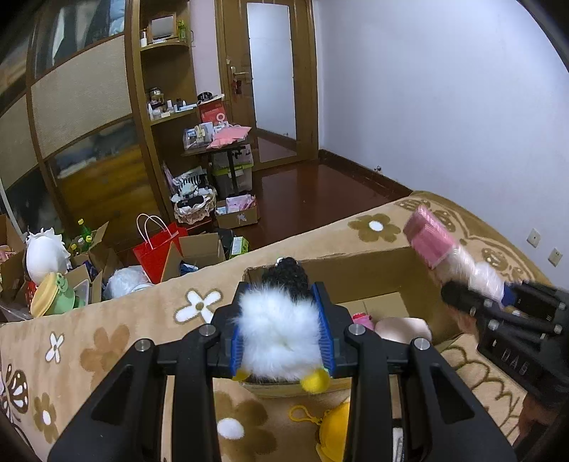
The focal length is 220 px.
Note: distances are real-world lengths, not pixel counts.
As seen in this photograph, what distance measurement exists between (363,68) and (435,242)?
1805 mm

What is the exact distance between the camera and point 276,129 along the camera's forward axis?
189.5 cm

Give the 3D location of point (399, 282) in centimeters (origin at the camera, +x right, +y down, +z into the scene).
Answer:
(18.8, 8.0, 30.8)

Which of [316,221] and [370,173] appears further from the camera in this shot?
[370,173]

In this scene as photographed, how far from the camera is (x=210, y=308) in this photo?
0.341 m

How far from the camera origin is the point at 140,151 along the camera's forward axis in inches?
38.21

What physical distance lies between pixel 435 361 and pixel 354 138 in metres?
1.971

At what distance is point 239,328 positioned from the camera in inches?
3.36

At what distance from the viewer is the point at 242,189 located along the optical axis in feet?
5.254

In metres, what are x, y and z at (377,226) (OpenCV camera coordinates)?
(0.220, -0.014, 0.470)

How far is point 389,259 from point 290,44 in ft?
6.843

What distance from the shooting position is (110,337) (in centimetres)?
27.8

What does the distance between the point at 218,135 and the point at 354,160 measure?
4.227 ft

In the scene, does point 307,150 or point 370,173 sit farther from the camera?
point 307,150

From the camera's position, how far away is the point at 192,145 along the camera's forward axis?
1.087 metres

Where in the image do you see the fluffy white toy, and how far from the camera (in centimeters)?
(279, 331), 8.8 centimeters

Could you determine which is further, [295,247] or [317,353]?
[295,247]

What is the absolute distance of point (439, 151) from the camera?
3.512 ft
